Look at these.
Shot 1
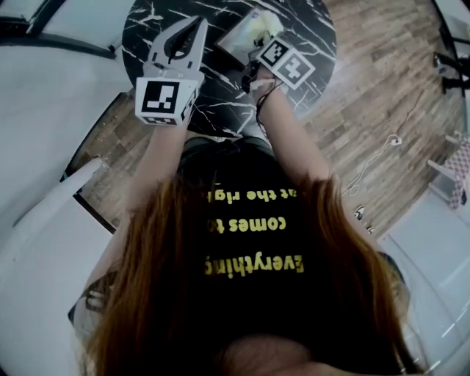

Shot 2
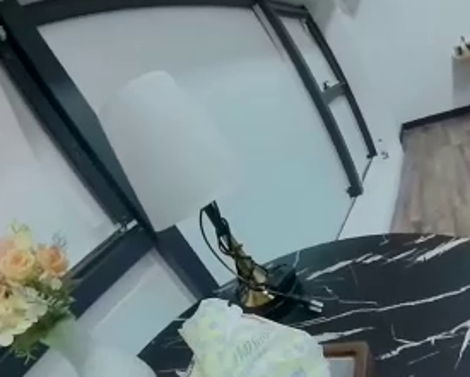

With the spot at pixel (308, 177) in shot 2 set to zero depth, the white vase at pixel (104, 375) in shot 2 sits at -4.4 feet.
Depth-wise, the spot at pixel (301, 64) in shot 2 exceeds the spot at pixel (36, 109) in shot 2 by 4.1 feet.
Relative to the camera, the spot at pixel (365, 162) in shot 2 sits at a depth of 8.2 feet.
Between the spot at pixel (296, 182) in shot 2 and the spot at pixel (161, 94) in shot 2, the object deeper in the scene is the spot at pixel (296, 182) in shot 2.
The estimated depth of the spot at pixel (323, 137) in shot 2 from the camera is 6.4 feet.
